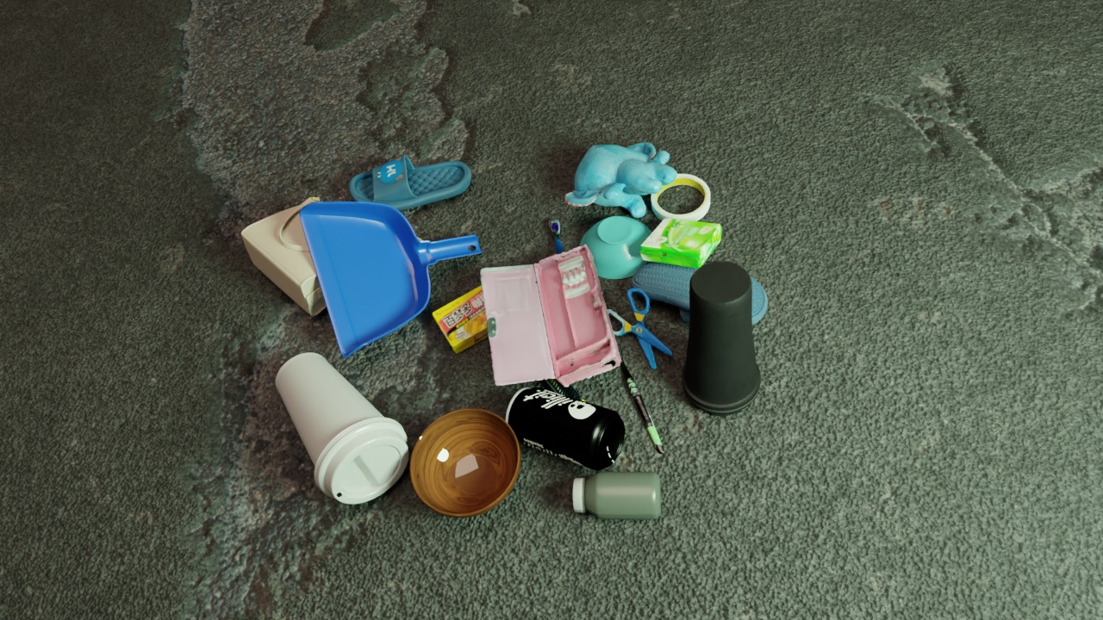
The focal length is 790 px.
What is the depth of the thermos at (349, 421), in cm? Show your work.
Edges: (311, 352), (372, 500)
Actual size parallel to the image plane ≈ 22.2 cm
Apparent size = √((372 − 311)² + (500 − 352)²) = 160 px
Distance = focal length × actual size ÷ apparent size = 790 × 22.2 ÷ 160 = 109.6 cm
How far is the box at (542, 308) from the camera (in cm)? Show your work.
Edges: (541, 259), (570, 384)
Actual size parallel to the image plane ≈ 18.5 cm
Apparent size = √((570 − 541)² + (384 − 259)²) = 128 px
Distance = focal length × actual size ÷ apparent size = 790 × 18.5 ÷ 128 = 114.2 cm
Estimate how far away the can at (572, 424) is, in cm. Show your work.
Edges: (508, 404), (622, 445)
Actual size parallel to the image plane ≈ 16.0 cm
Apparent size = √((622 − 508)² + (445 − 404)²) = 121 px
Distance = focal length × actual size ÷ apparent size = 790 × 16.0 ÷ 121 = 104.5 cm
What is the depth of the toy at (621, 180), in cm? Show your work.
Edges: (574, 176), (676, 176)
Actual size parallel to the image plane ≈ 16.1 cm
Apparent size = 676 − 574 = 102 px
Distance = focal length × actual size ÷ apparent size = 790 × 16.1 ÷ 102 = 124.7 cm
